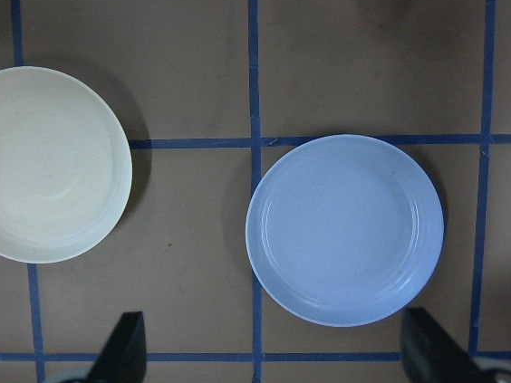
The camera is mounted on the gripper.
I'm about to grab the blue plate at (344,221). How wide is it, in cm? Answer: 20.3 centimetres or so.
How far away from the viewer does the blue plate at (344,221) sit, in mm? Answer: 449 millimetres or so.
